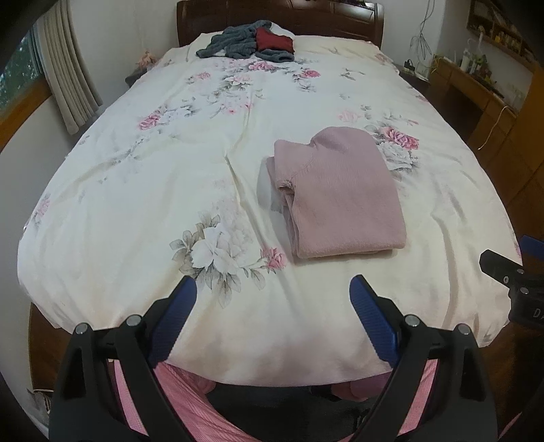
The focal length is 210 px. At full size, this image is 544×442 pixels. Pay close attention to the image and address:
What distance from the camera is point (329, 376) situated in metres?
0.25

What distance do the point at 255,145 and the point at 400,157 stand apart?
0.39m

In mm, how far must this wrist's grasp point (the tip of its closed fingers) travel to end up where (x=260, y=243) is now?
213

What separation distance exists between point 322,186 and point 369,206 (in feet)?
0.29

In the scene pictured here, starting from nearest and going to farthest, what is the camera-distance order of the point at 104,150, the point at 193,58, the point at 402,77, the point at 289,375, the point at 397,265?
1. the point at 289,375
2. the point at 397,265
3. the point at 104,150
4. the point at 193,58
5. the point at 402,77

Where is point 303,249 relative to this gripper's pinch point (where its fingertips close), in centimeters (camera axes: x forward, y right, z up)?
(18.2, 4.6, -0.4)

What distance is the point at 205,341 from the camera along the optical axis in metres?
0.27

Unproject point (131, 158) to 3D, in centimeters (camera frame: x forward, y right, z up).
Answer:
(47.4, -40.6, 18.6)

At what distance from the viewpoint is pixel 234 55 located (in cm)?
90.8

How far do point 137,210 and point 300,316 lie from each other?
1.263 feet

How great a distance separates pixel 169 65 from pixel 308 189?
1353mm

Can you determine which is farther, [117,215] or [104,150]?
[104,150]

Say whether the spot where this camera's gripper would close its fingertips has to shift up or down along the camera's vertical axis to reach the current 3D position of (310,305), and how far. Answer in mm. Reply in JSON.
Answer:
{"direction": "down", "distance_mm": 89}

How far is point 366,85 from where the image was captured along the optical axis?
0.72 m

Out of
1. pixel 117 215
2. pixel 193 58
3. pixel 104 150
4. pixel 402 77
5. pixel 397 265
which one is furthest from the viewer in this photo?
pixel 402 77

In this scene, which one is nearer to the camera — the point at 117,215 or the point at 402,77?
the point at 117,215

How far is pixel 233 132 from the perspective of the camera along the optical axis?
53.2 centimetres

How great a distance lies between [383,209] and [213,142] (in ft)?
1.44

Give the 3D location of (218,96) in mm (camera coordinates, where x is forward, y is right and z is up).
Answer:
(668, -210, 484)

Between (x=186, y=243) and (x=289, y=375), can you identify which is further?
(x=186, y=243)

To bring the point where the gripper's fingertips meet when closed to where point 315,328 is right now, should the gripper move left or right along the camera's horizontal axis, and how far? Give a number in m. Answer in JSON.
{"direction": "right", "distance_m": 0.063}

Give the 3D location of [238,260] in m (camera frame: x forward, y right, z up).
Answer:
(0.326, -0.055, -0.058)

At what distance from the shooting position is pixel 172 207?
15.07 inches

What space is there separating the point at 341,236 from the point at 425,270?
0.19m

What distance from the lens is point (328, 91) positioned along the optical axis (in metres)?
0.67

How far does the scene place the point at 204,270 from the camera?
0.32 meters

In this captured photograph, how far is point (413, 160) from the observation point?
0.45 m
